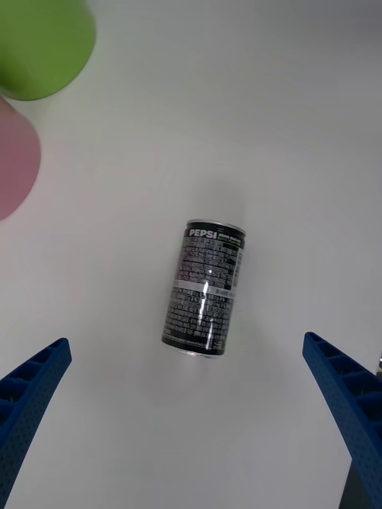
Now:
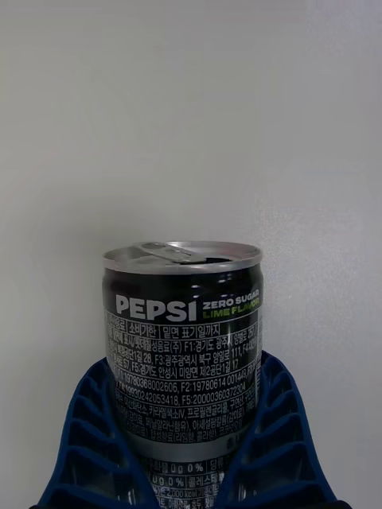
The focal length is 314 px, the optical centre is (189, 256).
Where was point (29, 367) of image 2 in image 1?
[123, 278]
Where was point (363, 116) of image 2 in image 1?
[307, 174]
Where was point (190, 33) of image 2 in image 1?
[229, 127]
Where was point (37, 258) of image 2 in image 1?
[136, 225]
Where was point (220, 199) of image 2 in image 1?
[231, 206]
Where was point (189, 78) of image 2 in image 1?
[225, 147]
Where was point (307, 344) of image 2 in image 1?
[264, 283]
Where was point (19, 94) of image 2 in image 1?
[142, 146]
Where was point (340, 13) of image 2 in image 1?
[301, 125]
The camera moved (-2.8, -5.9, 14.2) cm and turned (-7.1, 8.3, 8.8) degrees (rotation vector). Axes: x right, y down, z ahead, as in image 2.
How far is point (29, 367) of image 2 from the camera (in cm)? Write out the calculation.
Match in image 1: (123, 278)
Lens distortion: small
Corrected for the turn = (123, 278) rotated by (7.1, -8.3, -8.8) degrees = (75, 253)
Disparity in y = 253 - 367 = -114 px
Pixels from centre = 253 - 256 = -3 px
Depth = (focal length * move down - pixels from centre * move ahead) / disparity = (314 * (-5.9) - (-3) * 14.2) / (-114) = (-1852.6 - (-42.6)) / (-114) = -1810 / (-114) = 15.9 cm
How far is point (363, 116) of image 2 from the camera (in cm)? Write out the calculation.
Match in image 1: (307, 174)
Lens distortion: small
Corrected for the turn = (307, 174) rotated by (7.1, -8.3, -8.8) degrees = (245, 121)
Disparity in x = 245 - 363 = -118 px
Pixels from centre = 245 - 189 = 56 px
Depth = (focal length * move right - pixels from centre * move ahead) / disparity = (314 * (-2.8) - 56 * 14.2) / (-118) = (-879.2 - 795.2) / (-118) = -1674.4 / (-118) = 14.2 cm
